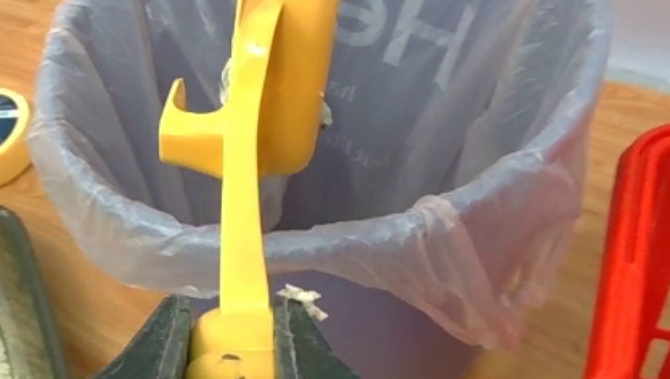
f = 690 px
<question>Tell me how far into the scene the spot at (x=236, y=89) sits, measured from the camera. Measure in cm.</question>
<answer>18.7 cm</answer>
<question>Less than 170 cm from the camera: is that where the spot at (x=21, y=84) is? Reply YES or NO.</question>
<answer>YES</answer>
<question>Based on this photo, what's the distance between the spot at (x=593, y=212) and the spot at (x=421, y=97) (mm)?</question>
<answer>203 mm</answer>
